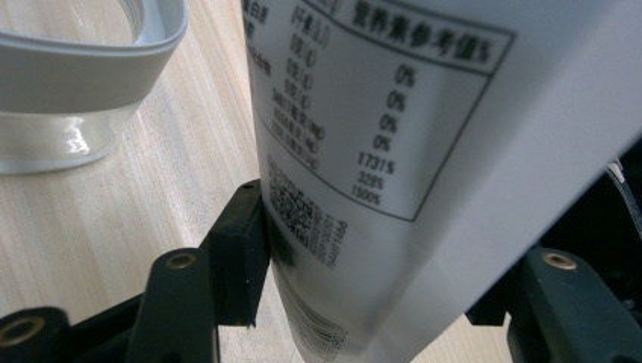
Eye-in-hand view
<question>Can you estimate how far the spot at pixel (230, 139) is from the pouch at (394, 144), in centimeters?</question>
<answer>The estimated distance from the spot at pixel (230, 139) to the pouch at (394, 144) is 19.9 cm.</answer>
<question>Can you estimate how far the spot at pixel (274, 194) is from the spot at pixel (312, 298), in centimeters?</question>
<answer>The estimated distance from the spot at pixel (274, 194) to the spot at pixel (312, 298) is 2.9 cm.</answer>
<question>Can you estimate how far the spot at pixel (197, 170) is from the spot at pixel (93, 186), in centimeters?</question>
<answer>The estimated distance from the spot at pixel (197, 170) to the spot at pixel (93, 186) is 5.7 cm.</answer>
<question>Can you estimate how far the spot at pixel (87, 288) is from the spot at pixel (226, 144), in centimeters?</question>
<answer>The estimated distance from the spot at pixel (87, 288) to the spot at pixel (226, 144) is 11.5 cm.</answer>
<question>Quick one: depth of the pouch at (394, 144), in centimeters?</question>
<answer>The pouch at (394, 144) has a depth from the camera of 4.6 cm.</answer>
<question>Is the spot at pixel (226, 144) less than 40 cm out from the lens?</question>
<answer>Yes.</answer>
